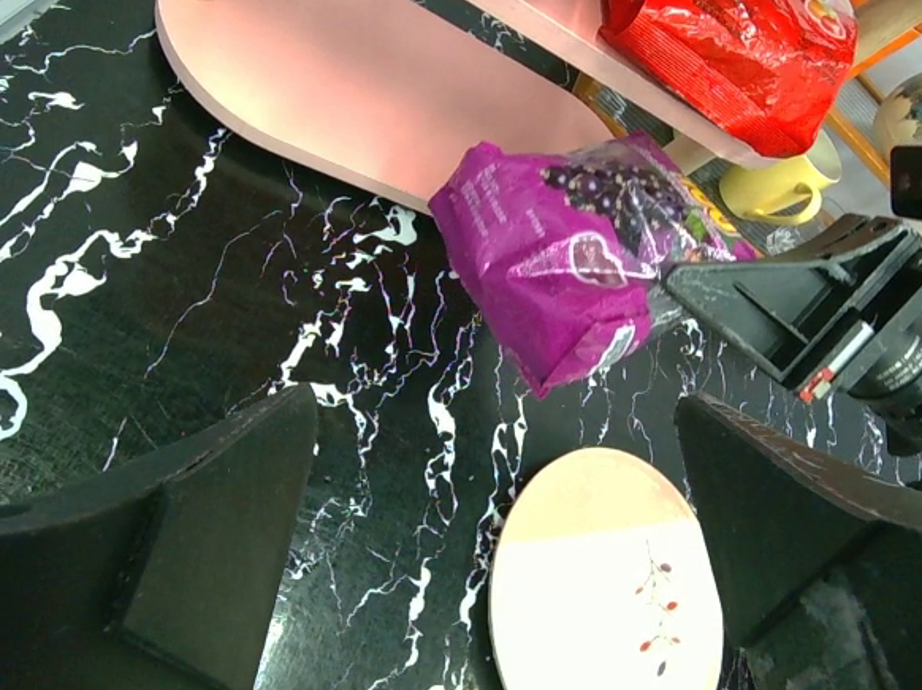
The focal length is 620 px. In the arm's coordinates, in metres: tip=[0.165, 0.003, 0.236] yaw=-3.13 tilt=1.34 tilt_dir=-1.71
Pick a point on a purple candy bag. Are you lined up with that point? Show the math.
Purple candy bag: pixel (564, 244)
Spot straight below the gripper: (264, 508)
Gap right in the picture ≈ 0.087 m
Gap up in the picture ≈ 0.117 m
Picture right, in the arm's axes = (cos(yaw), sin(yaw)) = (cos(-3.13), sin(-3.13)) = (-1.000, -0.012)
Picture up, in the arm's axes = (-sin(yaw), cos(yaw)) = (0.012, -1.000)
Move = gap right × picture right + gap up × picture up = 0.087 × (-1.000, -0.012) + 0.117 × (0.012, -1.000) = (-0.086, -0.118) m
Goal = tip + move = (0.165, 0.003) + (-0.086, -0.118) = (0.079, -0.115) m
Distance to move = √((-0.086)² + (-0.118)²) = 0.146 m
Lined up (within 0.02 m)? 0.146 ≥ 0.02, so no
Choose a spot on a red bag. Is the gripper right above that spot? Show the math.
Red bag: pixel (740, 22)
Spot straight below the gripper: (264, 508)
Gap right in the picture ≈ 0.117 m
Gap up in the picture ≈ 0.198 m
Picture right, in the arm's axes = (cos(yaw), sin(yaw)) = (cos(-3.13), sin(-3.13)) = (-1.000, -0.012)
Picture up, in the arm's axes = (-sin(yaw), cos(yaw)) = (0.012, -1.000)
Move = gap right × picture right + gap up × picture up = 0.117 × (-1.000, -0.012) + 0.198 × (0.012, -1.000) = (-0.115, -0.199) m
Goal = tip + move = (0.165, 0.003) + (-0.115, -0.199) = (0.050, -0.196) m
Distance to move = √((-0.115)² + (-0.199)²) = 0.230 m
Lined up (within 0.02 m)? 0.230 ≥ 0.02, so no
